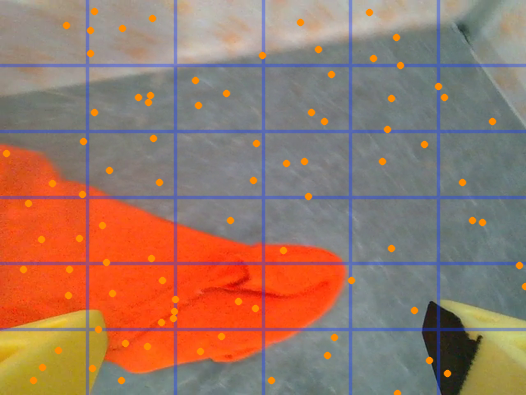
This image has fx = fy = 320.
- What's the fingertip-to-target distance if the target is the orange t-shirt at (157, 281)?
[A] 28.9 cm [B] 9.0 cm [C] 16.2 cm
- A
